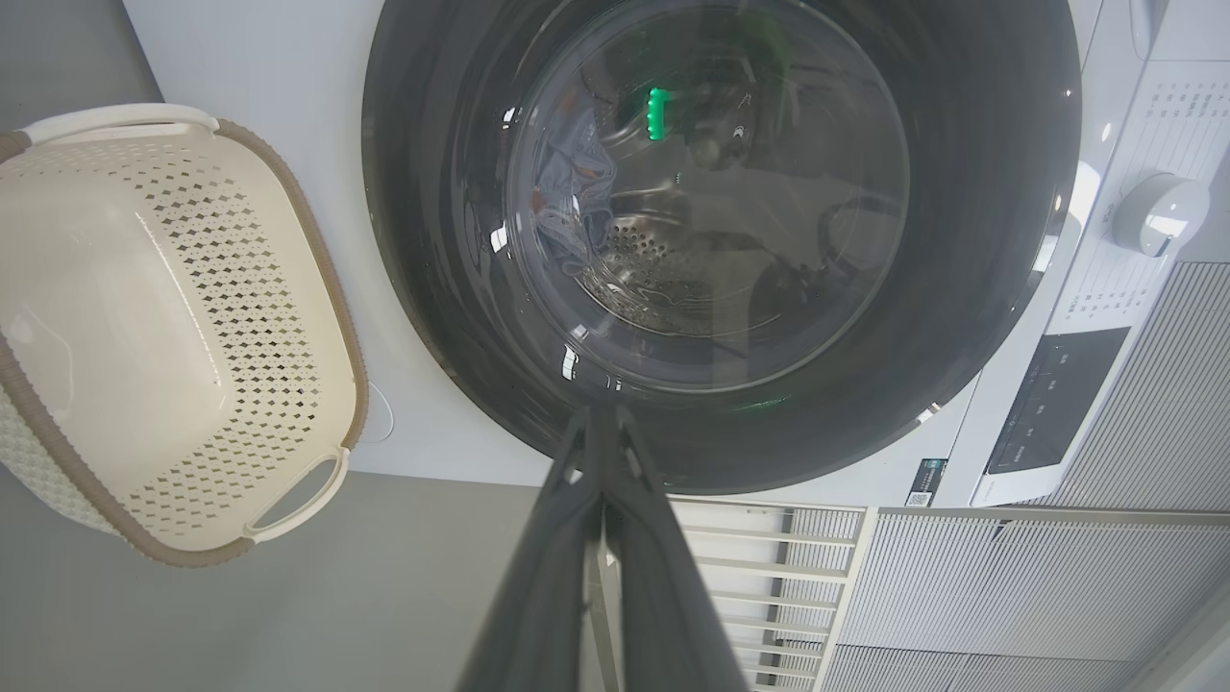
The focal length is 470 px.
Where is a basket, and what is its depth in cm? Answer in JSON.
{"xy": [185, 397], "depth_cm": 41.6}
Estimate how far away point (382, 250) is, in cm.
36.5
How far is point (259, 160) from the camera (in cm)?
35.2
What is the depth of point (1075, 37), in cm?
23.9
